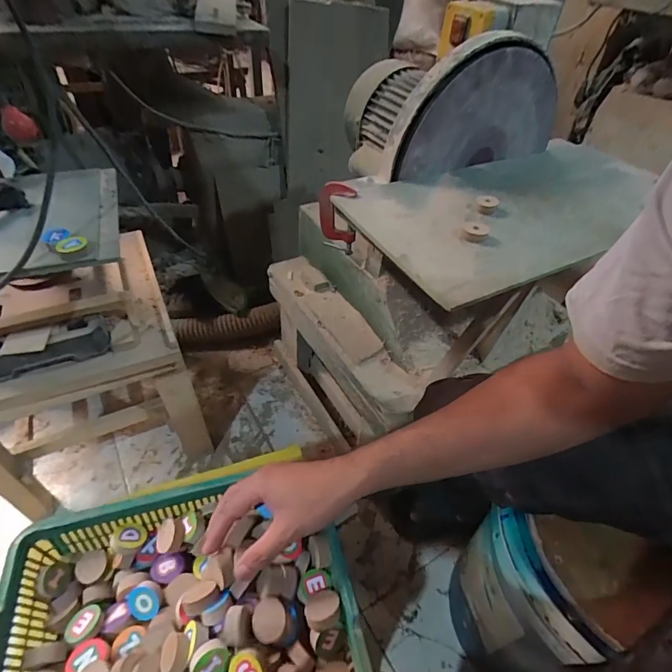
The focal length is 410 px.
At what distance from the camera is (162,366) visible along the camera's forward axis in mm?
651

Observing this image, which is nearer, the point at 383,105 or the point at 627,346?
the point at 627,346

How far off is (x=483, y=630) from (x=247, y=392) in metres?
0.703

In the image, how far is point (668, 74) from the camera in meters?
0.990

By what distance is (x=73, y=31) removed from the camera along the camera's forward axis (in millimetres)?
764

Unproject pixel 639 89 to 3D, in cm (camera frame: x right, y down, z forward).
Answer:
(77.0, -62.5, 103.8)

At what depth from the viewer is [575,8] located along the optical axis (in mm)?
952

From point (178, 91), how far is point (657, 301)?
3.677 ft

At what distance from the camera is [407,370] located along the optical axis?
669 mm

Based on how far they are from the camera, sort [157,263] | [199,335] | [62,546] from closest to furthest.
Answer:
[62,546] → [199,335] → [157,263]

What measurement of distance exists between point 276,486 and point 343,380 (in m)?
0.382

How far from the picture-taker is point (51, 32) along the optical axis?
0.761 meters

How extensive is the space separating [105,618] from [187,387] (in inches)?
15.78

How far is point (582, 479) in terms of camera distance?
1.427 feet

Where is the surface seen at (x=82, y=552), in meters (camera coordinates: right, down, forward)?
(-0.258, 0.220, 0.417)

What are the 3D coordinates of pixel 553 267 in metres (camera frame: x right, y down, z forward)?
(0.229, -0.072, 0.432)

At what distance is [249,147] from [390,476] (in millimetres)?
1073

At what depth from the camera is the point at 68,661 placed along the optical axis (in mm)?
340

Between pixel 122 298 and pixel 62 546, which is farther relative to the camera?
pixel 122 298

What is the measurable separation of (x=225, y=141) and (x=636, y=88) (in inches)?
42.16

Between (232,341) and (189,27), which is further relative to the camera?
(232,341)

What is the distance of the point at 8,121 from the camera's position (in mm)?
400

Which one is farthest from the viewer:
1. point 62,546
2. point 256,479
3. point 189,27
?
point 189,27
